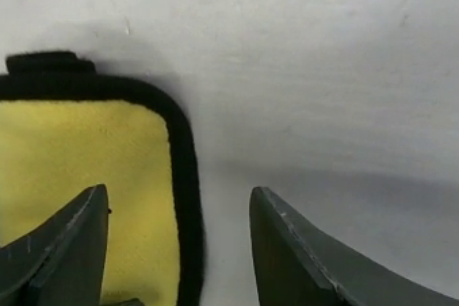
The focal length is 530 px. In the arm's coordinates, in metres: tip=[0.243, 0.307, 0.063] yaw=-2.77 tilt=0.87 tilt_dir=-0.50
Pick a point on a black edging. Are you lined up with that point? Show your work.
Black edging: pixel (46, 85)
Going straight down, the gripper lands at: (270, 156)
Error right in the image: about -0.076 m
Error up in the image: about 0.023 m
Image right, in the arm's axes = (cos(yaw), sin(yaw)) = (cos(-2.77), sin(-2.77)) = (-0.932, -0.363)
Image up, in the arm's axes = (-sin(yaw), cos(yaw)) = (0.363, -0.932)
Move = error right * image right + error up * image up = -0.076 * (-0.932, -0.363) + 0.023 * (0.363, -0.932) = (0.079, 0.006) m
Goal = tip + move = (0.243, 0.307) + (0.079, 0.006) = (0.322, 0.313) m
Length of the move = sqrt(0.079^2 + 0.006^2) = 0.079 m
Lined up (within 0.02 m)? 0.079 >= 0.02, so no
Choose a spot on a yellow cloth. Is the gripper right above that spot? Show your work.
Yellow cloth: pixel (56, 148)
Going straight down, the gripper lands at: (270, 156)
Error right in the image: about -0.070 m
Error up in the image: about -0.001 m
Image right, in the arm's axes = (cos(yaw), sin(yaw)) = (cos(-2.77), sin(-2.77)) = (-0.932, -0.363)
Image up, in the arm's axes = (-sin(yaw), cos(yaw)) = (0.363, -0.932)
Move = error right * image right + error up * image up = -0.070 * (-0.932, -0.363) + (-0.001) * (0.363, -0.932) = (0.065, 0.026) m
Goal = tip + move = (0.243, 0.307) + (0.065, 0.026) = (0.308, 0.333) m
Length of the move = sqrt(0.065^2 + 0.026^2) = 0.070 m
Lined up (within 0.02 m)? 0.070 >= 0.02, so no
